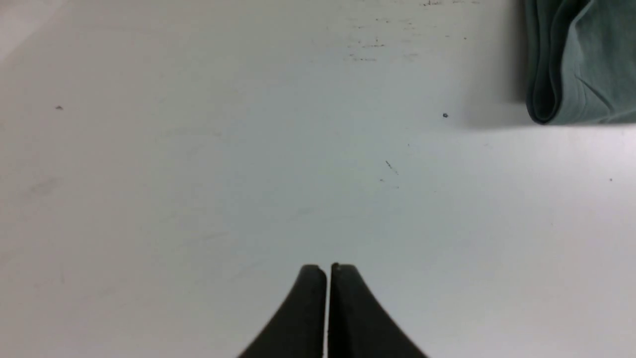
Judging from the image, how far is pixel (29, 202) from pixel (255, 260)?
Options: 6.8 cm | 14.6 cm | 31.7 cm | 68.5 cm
14.6 cm

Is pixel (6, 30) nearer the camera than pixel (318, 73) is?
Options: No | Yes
Yes

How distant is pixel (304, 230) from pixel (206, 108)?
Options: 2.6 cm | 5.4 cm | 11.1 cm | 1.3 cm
11.1 cm

